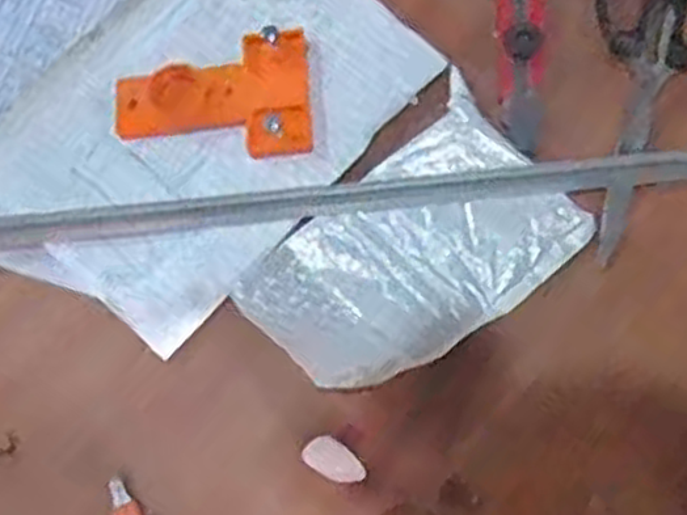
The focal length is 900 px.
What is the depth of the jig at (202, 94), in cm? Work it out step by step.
Opposite edges: (116, 92), (311, 92)
Real size ~ 11.6 cm
Apparent size = 311 - 116 = 195 px
Depth = focal length * real size / apparent size = 900 * 11.6 / 195 = 53.5 cm
